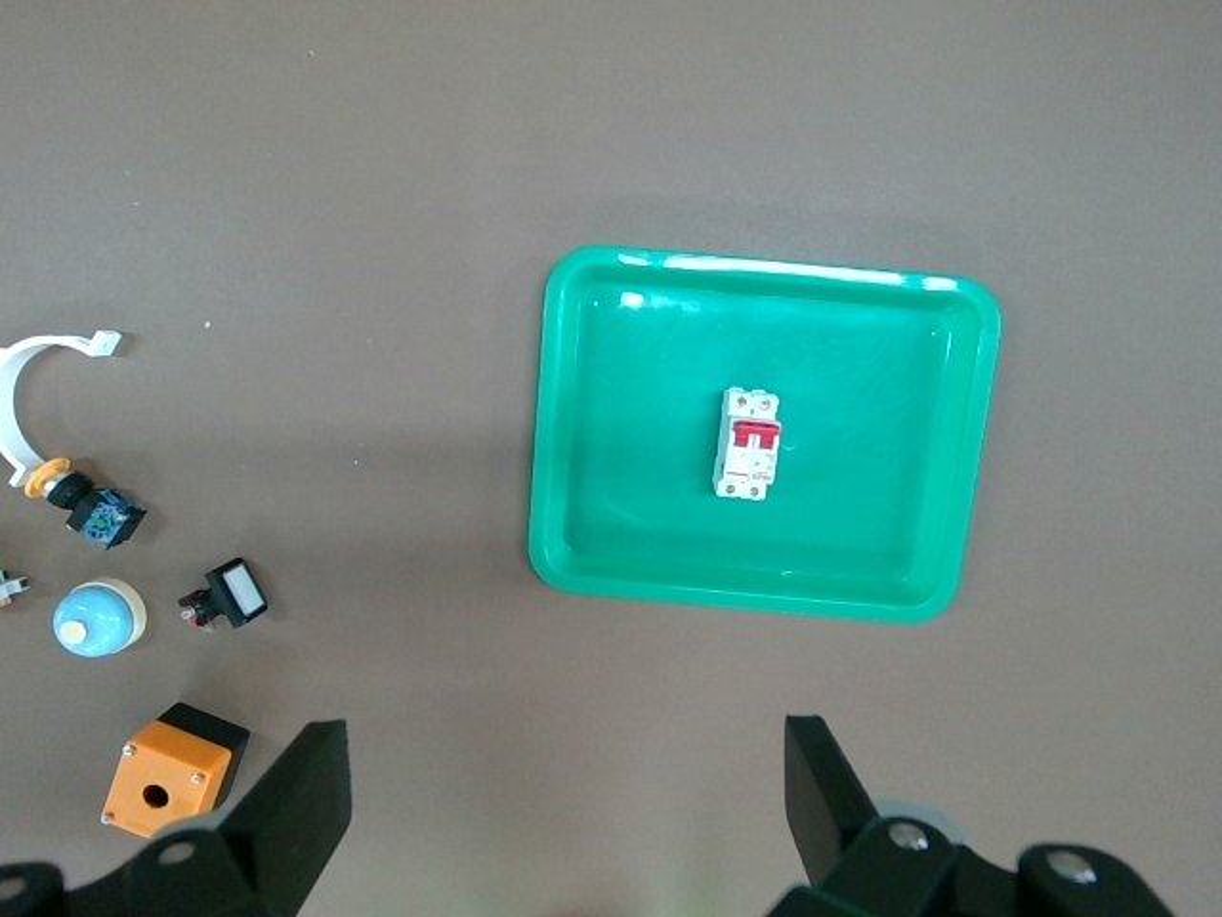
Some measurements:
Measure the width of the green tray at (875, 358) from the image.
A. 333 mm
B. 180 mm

A. 333 mm

